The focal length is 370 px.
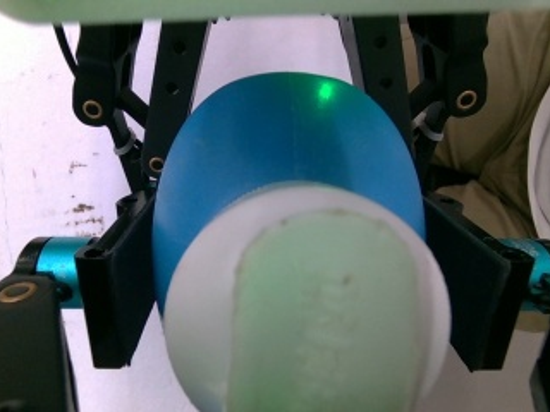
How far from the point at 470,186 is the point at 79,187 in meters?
0.44

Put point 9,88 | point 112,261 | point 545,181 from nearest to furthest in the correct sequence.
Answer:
point 112,261 → point 9,88 → point 545,181

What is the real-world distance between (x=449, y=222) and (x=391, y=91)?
3.6 centimetres

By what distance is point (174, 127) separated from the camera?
0.10 metres

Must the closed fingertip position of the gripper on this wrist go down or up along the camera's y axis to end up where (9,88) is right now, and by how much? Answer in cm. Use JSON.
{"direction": "up", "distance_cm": 10.0}

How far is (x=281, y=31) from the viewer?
0.29 m

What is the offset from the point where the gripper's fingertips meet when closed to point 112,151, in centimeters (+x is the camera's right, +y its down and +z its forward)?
(-12.9, -5.0, 16.9)

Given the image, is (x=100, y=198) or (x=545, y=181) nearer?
(x=100, y=198)

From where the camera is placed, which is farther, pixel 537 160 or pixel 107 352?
pixel 537 160

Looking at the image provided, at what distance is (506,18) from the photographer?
41.2cm

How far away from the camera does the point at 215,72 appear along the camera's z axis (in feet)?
0.94

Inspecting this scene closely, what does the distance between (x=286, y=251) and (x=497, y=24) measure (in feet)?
1.56

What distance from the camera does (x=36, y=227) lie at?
0.924 feet

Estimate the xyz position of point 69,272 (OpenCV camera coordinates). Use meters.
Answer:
(-0.044, 0.014, 0.076)

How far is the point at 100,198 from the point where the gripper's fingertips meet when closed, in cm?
22.0

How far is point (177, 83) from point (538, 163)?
423 mm

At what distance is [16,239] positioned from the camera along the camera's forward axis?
0.28 m

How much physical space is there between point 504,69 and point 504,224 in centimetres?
16.6

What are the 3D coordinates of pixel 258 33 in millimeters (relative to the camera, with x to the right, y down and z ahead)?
(-13, -133, 286)

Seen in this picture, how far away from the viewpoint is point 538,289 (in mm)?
76

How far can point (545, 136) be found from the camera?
0.39m

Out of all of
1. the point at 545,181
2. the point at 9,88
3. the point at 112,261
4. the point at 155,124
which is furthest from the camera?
the point at 545,181

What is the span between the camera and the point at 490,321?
75 millimetres

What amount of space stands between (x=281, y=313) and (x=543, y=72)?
46.5cm

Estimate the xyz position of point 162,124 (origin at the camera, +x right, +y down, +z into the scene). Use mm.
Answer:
(-30, -21, 96)

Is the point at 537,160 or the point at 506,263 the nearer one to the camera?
the point at 506,263

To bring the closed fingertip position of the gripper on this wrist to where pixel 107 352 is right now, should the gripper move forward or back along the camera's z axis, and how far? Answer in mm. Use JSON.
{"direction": "back", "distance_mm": 38}
